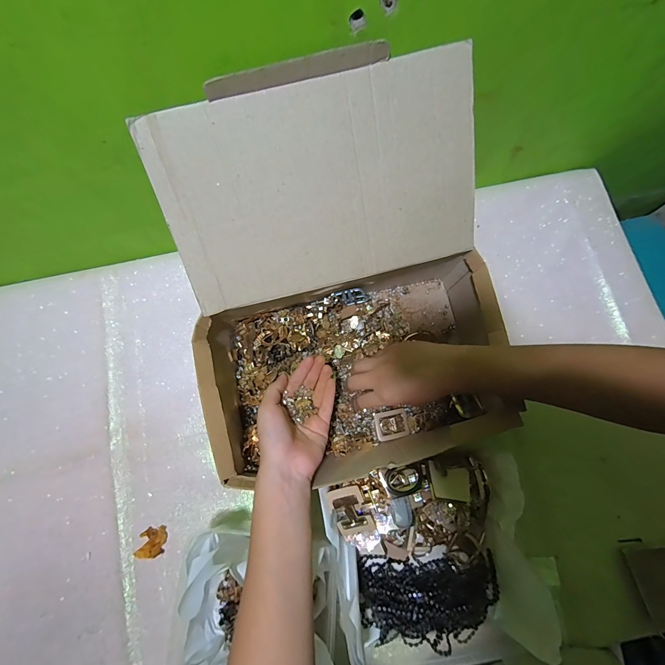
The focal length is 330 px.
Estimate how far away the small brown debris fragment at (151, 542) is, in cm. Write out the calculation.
Edges: (134, 551), (164, 551)
True size ≈ 3.8 cm
Apparent size = 164 − 134 = 30 px
Distance from the camera = focal length × true size / apparent size = 330 × 3.8 / 30 = 41.8 cm
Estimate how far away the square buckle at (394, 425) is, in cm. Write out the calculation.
Edges: (375, 429), (408, 422)
True size ≈ 4.3 cm
Apparent size = √((408 − 375)² + (429 − 422)²) = 34 px
Distance from the camera = focal length × true size / apparent size = 330 × 4.3 / 34 = 41.7 cm
